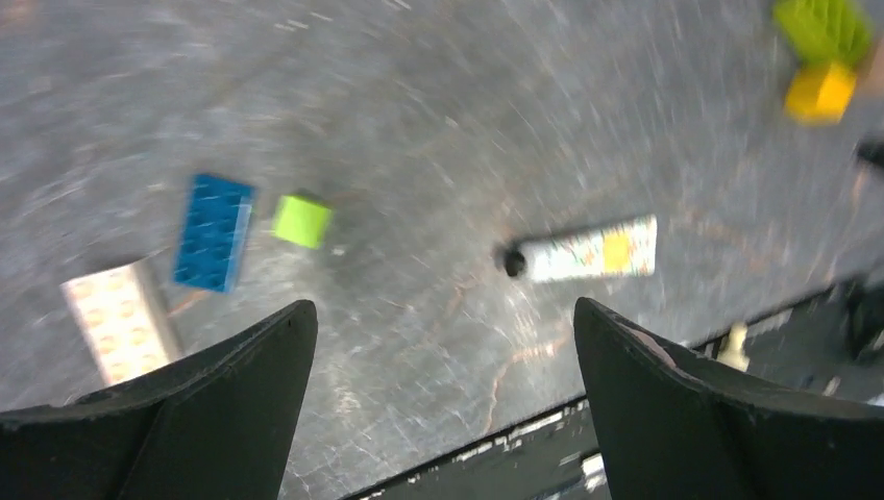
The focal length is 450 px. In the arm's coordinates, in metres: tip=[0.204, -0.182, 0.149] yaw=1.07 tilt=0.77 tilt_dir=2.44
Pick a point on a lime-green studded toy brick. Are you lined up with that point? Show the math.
Lime-green studded toy brick: pixel (302, 216)
Where the gripper would land if lowered straight down: (404, 252)
Offset right in the picture ≈ -0.058 m
Offset up in the picture ≈ 0.025 m
Picture right, in the arm's axes = (cos(yaw), sin(yaw)) = (cos(1.07), sin(1.07)) = (0.480, 0.877)
Picture up, in the arm's axes = (-sin(yaw), cos(yaw)) = (-0.877, 0.480)
Move = offset right * picture right + offset up * picture up = -0.058 * (0.480, 0.877) + 0.025 * (-0.877, 0.480) = (-0.050, -0.039) m
New position = tip + move = (0.204, -0.182) + (-0.050, -0.039) = (0.154, -0.221) m
Distance to move = sqrt((-0.050)^2 + (-0.039)^2) = 0.063 m
Lined up (within 0.02 m)? 0.063 >= 0.02, so no
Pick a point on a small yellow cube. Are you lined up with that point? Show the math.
Small yellow cube: pixel (824, 83)
Where the gripper would land if lowered straight down: (404, 252)
Offset right in the picture ≈ 0.284 m
Offset up in the picture ≈ 0.108 m
Picture right, in the arm's axes = (cos(yaw), sin(yaw)) = (cos(1.07), sin(1.07)) = (0.480, 0.877)
Picture up, in the arm's axes = (-sin(yaw), cos(yaw)) = (-0.877, 0.480)
Move = offset right * picture right + offset up * picture up = 0.284 * (0.480, 0.877) + 0.108 * (-0.877, 0.480) = (0.042, 0.301) m
New position = tip + move = (0.204, -0.182) + (0.042, 0.301) = (0.246, 0.119) m
Distance to move = sqrt(0.042^2 + 0.301^2) = 0.304 m
Lined up (within 0.02 m)? 0.304 >= 0.02, so no
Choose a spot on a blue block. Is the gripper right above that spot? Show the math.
Blue block: pixel (222, 198)
Where the gripper would land if lowered straight down: (404, 252)
Offset right in the picture ≈ -0.102 m
Offset up in the picture ≈ 0.035 m
Picture right, in the arm's axes = (cos(yaw), sin(yaw)) = (cos(1.07), sin(1.07)) = (0.480, 0.877)
Picture up, in the arm's axes = (-sin(yaw), cos(yaw)) = (-0.877, 0.480)
Move = offset right * picture right + offset up * picture up = -0.102 * (0.480, 0.877) + 0.035 * (-0.877, 0.480) = (-0.080, -0.073) m
New position = tip + move = (0.204, -0.182) + (-0.080, -0.073) = (0.124, -0.255) m
Distance to move = sqrt((-0.080)^2 + (-0.073)^2) = 0.108 m
Lined up (within 0.02 m)? 0.108 >= 0.02, so no
